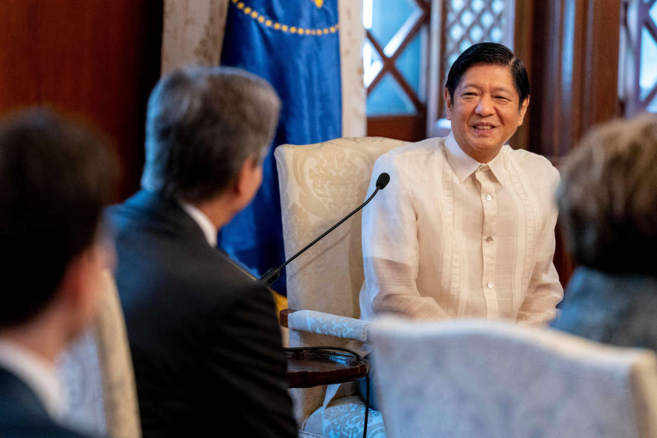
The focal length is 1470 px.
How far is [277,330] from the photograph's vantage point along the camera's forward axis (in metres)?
2.03

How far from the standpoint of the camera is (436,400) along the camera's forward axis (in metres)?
1.94

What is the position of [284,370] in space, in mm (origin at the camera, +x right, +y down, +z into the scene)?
(-61, 213, 2070)

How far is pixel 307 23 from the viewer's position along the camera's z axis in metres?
5.22

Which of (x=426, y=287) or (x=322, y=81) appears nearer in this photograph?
(x=426, y=287)

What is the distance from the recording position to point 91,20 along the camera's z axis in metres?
4.88

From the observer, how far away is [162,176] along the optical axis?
6.98 ft

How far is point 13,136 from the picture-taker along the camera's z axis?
4.11 ft

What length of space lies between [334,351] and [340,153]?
33.1 inches

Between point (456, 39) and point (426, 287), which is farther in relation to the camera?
point (456, 39)

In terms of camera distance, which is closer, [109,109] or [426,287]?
[426,287]

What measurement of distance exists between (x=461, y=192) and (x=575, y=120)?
7.81 feet

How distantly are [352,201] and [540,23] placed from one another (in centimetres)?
262

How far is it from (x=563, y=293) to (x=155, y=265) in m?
2.65

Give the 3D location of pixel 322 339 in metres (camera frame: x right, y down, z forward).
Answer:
(-0.02, 0.34, 4.16)

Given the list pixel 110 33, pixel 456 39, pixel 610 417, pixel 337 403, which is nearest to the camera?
pixel 610 417

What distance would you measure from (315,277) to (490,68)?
0.80m

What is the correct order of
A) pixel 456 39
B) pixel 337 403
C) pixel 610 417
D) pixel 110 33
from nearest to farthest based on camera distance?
1. pixel 610 417
2. pixel 337 403
3. pixel 110 33
4. pixel 456 39

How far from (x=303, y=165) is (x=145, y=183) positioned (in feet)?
7.00

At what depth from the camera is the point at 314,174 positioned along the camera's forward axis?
4348mm

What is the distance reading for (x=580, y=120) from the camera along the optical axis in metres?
6.59

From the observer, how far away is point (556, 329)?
205 cm

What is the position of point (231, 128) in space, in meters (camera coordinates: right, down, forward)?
(-0.14, -0.13, 2.10)
